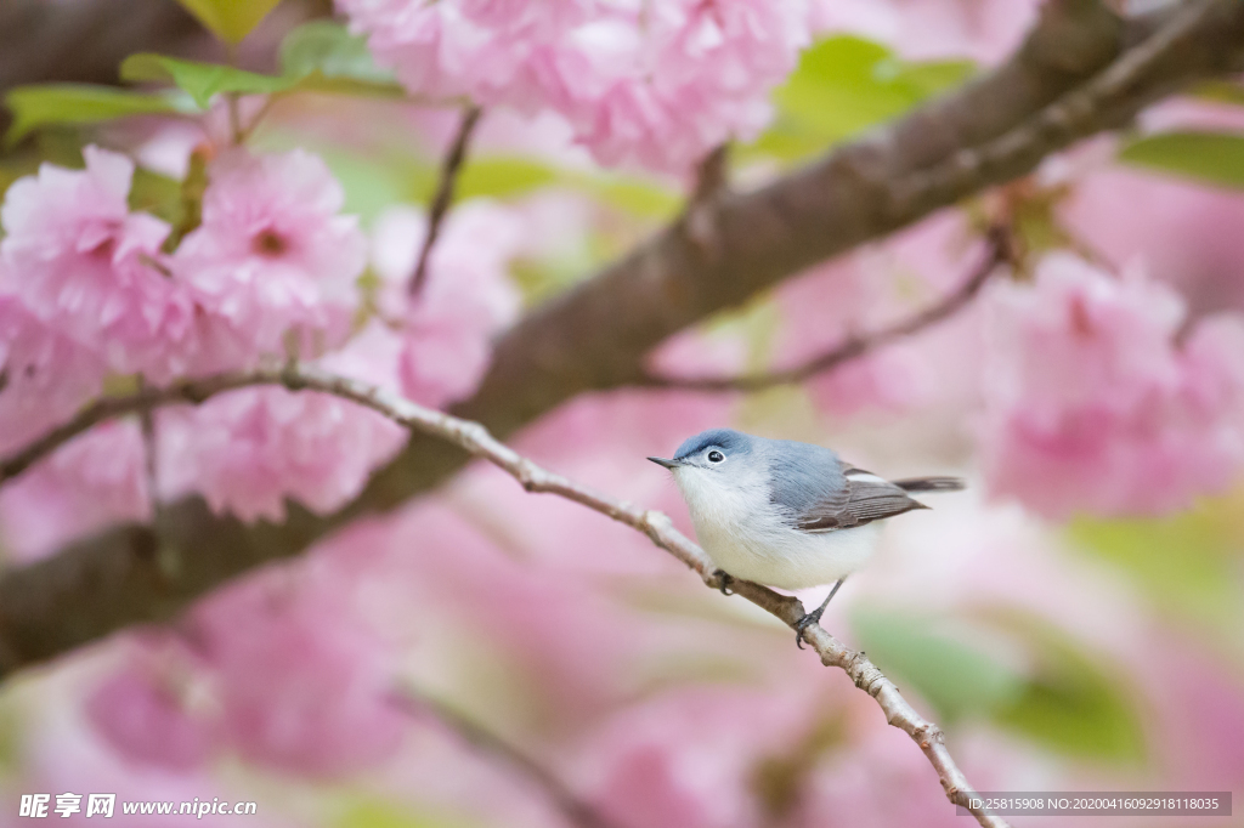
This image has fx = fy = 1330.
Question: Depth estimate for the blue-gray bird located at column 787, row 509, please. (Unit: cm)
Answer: 39.6 centimeters

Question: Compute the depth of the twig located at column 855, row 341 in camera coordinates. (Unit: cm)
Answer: 56.4 centimeters

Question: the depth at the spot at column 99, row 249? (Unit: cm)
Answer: 39.6 centimeters

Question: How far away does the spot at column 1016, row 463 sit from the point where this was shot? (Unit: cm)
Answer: 57.1 centimeters

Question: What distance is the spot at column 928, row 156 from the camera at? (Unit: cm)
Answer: 51.4 centimeters

